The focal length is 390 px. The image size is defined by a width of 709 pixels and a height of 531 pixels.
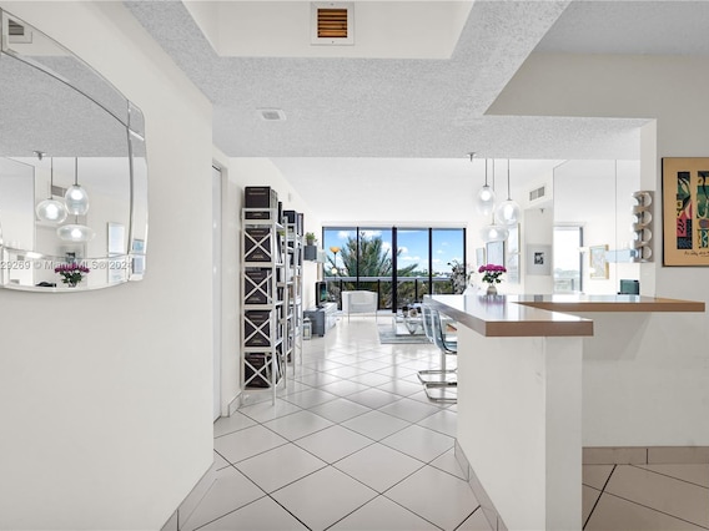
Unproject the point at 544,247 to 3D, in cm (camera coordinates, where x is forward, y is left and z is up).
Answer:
(657, -329, 31)

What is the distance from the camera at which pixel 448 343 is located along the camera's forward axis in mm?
4237

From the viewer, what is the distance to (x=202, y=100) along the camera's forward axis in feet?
7.39

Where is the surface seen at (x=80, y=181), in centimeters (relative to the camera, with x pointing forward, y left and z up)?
(124, 84, 26)

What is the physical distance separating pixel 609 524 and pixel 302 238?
16.0ft

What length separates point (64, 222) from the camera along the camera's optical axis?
117cm

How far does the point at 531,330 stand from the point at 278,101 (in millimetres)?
1897

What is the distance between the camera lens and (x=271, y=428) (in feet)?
10.3

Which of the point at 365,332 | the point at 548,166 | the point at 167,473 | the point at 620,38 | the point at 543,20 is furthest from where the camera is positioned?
the point at 365,332

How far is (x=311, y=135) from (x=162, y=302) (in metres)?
1.68

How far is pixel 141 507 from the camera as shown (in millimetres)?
1601

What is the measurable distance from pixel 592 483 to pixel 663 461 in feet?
2.10

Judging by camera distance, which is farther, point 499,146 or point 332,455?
point 499,146

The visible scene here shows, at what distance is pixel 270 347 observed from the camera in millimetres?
3789

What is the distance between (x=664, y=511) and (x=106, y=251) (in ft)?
9.43

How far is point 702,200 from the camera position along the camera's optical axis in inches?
98.0

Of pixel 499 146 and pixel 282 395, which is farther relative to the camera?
pixel 282 395

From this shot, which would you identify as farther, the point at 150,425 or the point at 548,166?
the point at 548,166

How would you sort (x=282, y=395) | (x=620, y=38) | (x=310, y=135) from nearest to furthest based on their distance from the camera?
(x=620, y=38) → (x=310, y=135) → (x=282, y=395)

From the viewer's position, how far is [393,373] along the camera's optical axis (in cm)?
477

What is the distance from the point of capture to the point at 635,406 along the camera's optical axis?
8.21ft

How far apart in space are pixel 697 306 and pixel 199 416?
9.54ft

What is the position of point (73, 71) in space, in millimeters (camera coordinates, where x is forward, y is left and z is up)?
(1240, 865, 598)
